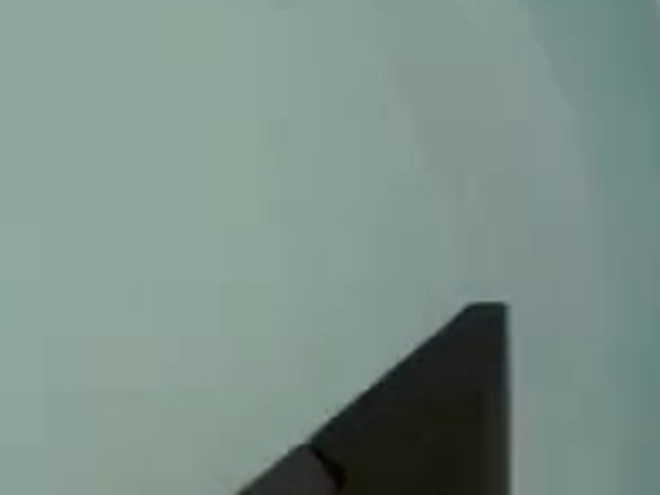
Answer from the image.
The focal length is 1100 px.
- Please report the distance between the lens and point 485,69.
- 6.2 inches
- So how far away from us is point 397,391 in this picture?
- 3.4 inches
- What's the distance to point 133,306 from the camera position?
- 6.4 inches
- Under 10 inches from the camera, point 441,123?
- yes
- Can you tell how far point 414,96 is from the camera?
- 6.3 inches
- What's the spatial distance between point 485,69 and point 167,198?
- 1.9 inches
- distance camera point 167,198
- 6.5 inches
